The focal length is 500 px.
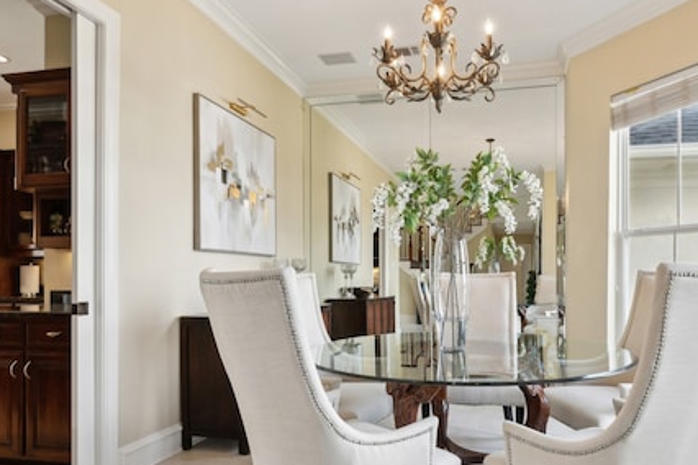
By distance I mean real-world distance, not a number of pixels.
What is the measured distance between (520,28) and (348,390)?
301 centimetres

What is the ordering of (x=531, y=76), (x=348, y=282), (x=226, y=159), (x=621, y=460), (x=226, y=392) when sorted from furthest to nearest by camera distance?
(x=348, y=282), (x=531, y=76), (x=226, y=159), (x=226, y=392), (x=621, y=460)

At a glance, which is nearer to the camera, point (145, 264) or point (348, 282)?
point (145, 264)

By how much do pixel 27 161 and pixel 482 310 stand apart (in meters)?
2.81

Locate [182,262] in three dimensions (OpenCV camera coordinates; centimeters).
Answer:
(-103, 20, 333)

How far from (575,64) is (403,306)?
4503 mm

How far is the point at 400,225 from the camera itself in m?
2.26

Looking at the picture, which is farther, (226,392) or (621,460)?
(226,392)

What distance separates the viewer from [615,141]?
3768 millimetres

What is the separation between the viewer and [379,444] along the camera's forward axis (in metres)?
1.44

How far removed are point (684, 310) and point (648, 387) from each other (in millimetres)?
203

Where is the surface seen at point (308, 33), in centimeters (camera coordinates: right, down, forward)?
(-28, -153, 412)

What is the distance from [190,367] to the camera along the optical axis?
319cm

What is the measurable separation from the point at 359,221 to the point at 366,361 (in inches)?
183

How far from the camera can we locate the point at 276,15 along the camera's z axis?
12.7 feet

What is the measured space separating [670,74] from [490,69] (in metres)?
1.52

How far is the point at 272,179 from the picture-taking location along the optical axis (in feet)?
14.6

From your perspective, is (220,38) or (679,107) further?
(220,38)

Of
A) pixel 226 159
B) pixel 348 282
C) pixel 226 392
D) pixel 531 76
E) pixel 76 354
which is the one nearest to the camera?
pixel 76 354

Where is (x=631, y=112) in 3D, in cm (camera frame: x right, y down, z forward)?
(209, -89, 358)

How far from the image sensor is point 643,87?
11.4ft

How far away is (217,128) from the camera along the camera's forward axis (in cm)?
368

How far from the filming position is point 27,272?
5528 mm
